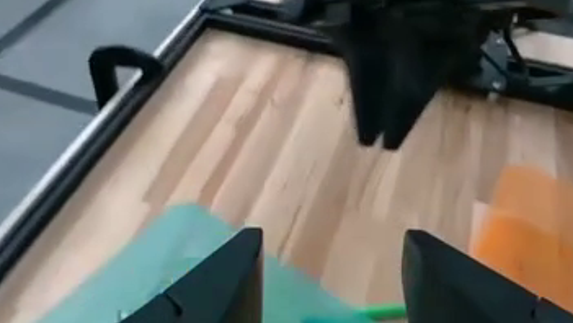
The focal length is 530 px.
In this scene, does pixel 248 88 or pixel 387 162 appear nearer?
pixel 387 162

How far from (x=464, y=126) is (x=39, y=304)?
50.8 cm

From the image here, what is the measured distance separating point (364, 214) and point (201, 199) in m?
0.17

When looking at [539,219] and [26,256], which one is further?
[539,219]

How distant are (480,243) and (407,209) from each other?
82 mm

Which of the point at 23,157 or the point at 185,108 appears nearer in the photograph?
the point at 185,108

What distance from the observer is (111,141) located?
612 mm

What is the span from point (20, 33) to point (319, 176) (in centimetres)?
219.0

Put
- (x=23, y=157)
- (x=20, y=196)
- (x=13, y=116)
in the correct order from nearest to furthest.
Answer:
(x=20, y=196)
(x=23, y=157)
(x=13, y=116)

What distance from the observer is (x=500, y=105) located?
68.8cm

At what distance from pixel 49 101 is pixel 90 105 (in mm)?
152

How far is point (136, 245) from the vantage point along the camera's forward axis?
20.26 inches

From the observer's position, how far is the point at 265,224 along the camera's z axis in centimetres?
53.9

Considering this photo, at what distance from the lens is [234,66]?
72.4cm

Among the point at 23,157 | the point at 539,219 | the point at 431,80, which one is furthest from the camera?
the point at 23,157

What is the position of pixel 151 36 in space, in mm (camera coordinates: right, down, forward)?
(-597, -550, 2340)

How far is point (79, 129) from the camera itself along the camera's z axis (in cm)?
189.3

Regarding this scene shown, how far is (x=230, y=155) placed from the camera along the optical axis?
608mm

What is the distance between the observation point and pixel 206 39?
76.5cm

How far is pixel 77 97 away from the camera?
203.7 centimetres

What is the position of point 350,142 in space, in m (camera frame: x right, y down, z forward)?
(0.076, -0.022, 0.629)

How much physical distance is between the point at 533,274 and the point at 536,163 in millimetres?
160

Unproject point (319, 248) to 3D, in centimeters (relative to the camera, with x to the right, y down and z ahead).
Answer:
(3.2, 8.7, 52.4)
